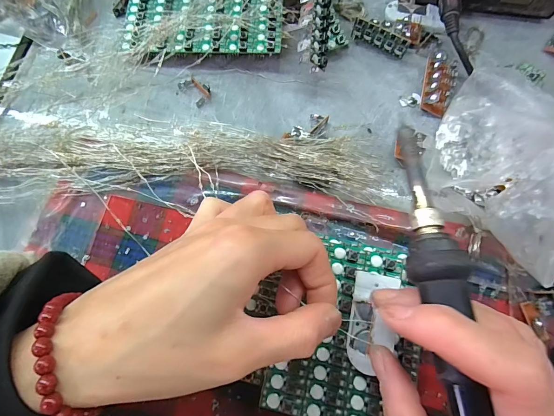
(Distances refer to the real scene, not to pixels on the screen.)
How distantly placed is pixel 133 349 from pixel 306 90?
0.220 metres

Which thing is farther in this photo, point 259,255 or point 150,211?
point 150,211

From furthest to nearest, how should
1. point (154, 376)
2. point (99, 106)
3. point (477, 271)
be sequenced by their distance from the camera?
point (99, 106) > point (477, 271) > point (154, 376)

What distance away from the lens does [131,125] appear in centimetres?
24.7

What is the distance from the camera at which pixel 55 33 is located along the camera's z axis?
0.839 feet

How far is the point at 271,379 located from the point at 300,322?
6.6 cm

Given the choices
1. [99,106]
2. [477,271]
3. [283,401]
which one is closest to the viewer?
[283,401]

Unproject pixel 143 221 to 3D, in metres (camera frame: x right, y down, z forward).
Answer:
(-0.096, 0.009, 0.235)

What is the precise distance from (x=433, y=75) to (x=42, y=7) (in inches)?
12.52

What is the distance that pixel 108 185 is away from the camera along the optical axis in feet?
0.781

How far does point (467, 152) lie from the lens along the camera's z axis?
250 millimetres

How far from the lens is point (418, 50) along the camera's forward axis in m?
0.273

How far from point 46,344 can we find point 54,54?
251 mm

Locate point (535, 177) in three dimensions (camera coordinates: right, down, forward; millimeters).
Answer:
(149, -19, 199)

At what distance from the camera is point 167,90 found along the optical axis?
0.861 ft

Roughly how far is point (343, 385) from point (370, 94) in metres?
0.206

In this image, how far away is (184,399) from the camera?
0.210 meters

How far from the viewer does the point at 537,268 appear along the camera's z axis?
7.87 inches

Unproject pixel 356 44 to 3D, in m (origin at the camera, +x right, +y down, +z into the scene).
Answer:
(0.067, -0.139, 0.276)

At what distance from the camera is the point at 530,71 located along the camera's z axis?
0.258 m

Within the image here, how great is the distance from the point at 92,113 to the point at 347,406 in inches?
10.55

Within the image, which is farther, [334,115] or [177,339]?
[334,115]
